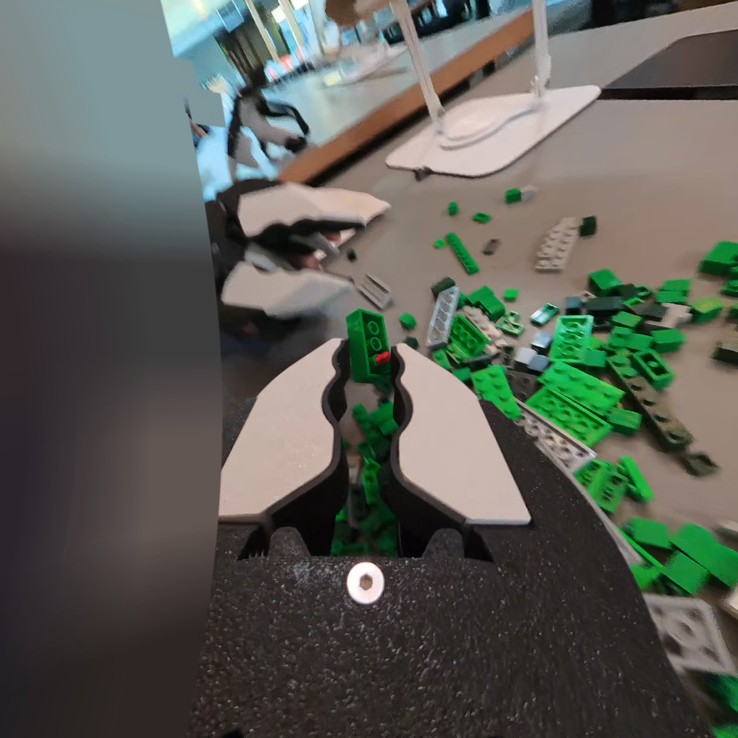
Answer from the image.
Prompt: What is the distance between the camera and the surface at (559, 421)? Tell me briefly.
Response: The surface at (559, 421) sits about 14.7 centimetres away.

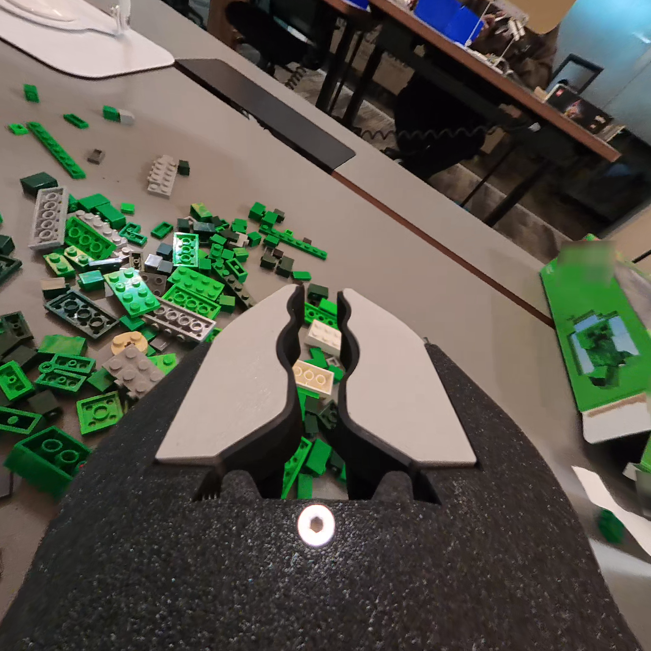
Prompt: What is the distance between the camera and the tan brick at pixel (312, 377)? Tell me briefly.
Response: The tan brick at pixel (312, 377) sits about 19.0 centimetres away.

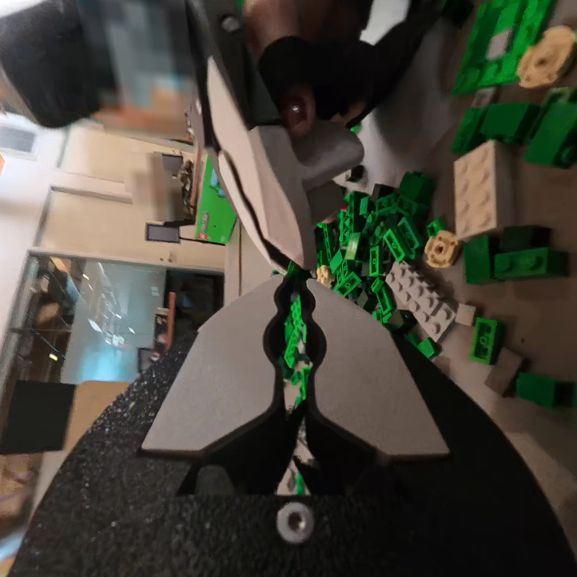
Prompt: What is the distance between the camera and the tan plate at pixel (483, 190)? Tell me briefly.
Response: The tan plate at pixel (483, 190) sits about 11.2 centimetres away.

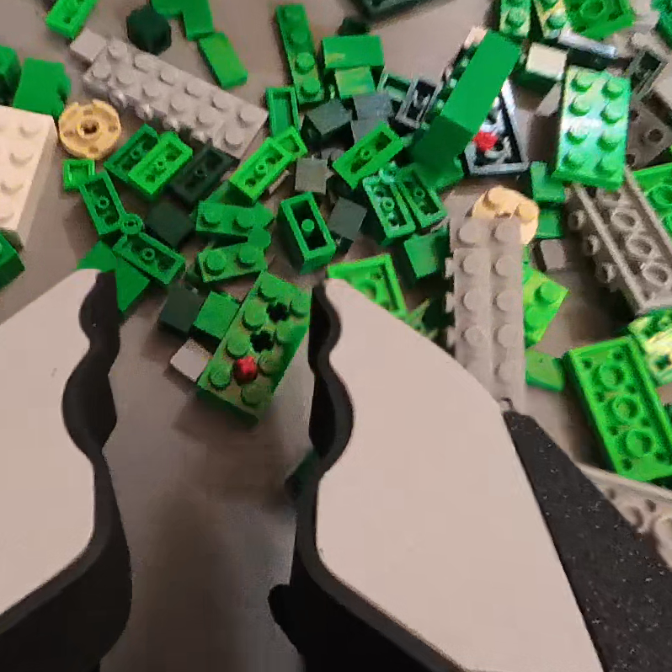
Prompt: What is the distance between the camera and the long grey plate at pixel (173, 87)? Tell me briefly.
Response: The long grey plate at pixel (173, 87) sits about 17.2 centimetres away.

